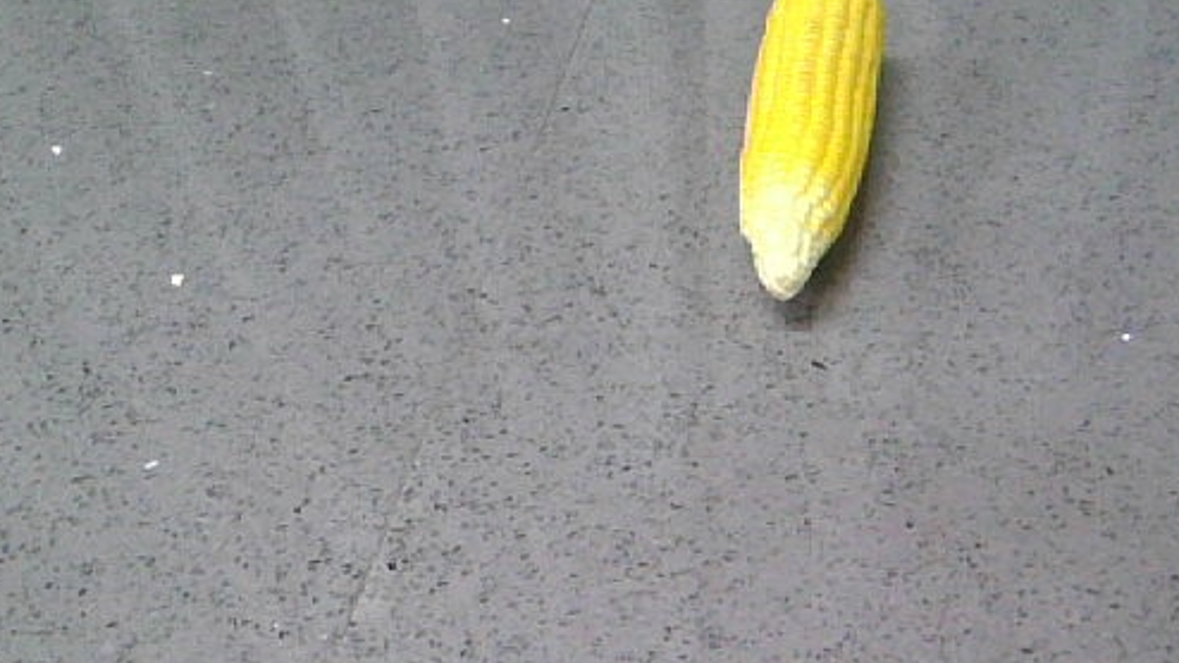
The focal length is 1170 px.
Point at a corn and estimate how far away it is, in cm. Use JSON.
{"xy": [824, 34], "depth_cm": 44.4}
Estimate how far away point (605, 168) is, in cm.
46.7
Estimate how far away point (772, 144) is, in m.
0.410
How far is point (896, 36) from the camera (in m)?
0.536
